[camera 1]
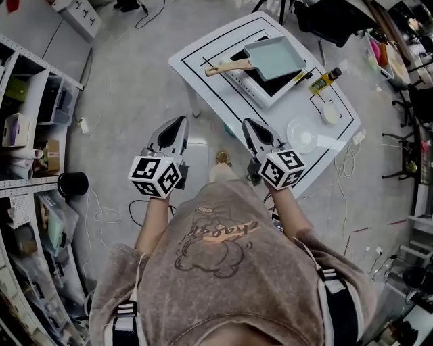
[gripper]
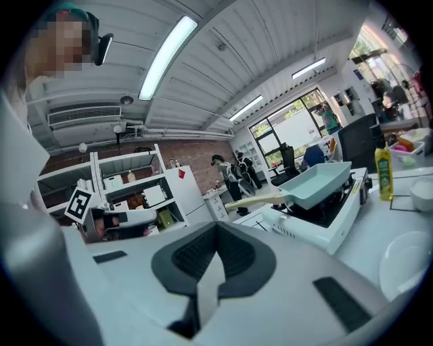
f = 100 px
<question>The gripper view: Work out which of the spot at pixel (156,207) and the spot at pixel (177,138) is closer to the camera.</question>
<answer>The spot at pixel (156,207), I think.</answer>
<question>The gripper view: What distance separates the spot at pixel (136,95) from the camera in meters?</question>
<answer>I'd estimate 1.14 m.</answer>
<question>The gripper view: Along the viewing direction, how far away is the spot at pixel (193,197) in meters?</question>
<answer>Roughly 1.77 m.</answer>
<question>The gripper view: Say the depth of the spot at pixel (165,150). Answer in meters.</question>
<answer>I'd estimate 2.40 m.</answer>
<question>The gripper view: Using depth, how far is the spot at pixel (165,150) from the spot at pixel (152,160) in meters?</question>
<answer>Roughly 0.71 m in a straight line.</answer>
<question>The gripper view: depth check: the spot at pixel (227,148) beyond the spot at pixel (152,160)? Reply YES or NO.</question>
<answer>YES.</answer>
